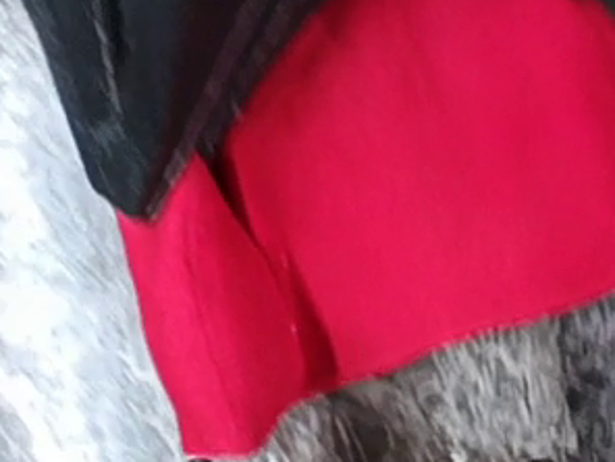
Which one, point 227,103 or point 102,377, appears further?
point 102,377

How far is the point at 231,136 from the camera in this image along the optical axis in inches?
5.33

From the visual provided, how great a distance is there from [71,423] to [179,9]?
0.092 metres

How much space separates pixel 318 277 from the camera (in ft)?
0.442

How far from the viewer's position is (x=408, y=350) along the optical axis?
0.443ft

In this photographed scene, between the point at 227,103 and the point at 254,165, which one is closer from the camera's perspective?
the point at 227,103

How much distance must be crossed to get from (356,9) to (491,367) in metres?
0.077

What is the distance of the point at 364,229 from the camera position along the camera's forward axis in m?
0.136

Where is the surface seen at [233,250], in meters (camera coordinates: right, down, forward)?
(-0.013, 0.003, 0.124)

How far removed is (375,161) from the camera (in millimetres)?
136

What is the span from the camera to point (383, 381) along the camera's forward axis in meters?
0.138

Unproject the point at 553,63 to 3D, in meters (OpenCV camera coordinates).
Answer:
(0.050, -0.035, 0.138)

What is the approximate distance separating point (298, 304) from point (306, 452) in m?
0.030

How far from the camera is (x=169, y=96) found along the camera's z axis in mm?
97

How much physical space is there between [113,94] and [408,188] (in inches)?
2.31

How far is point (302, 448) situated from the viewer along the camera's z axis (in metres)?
0.136

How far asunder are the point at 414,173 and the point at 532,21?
0.138 feet

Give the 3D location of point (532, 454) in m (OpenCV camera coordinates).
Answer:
(0.046, 0.046, 0.137)

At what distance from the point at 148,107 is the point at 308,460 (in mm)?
76

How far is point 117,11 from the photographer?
3.91 inches

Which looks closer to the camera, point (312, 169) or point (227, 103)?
point (227, 103)
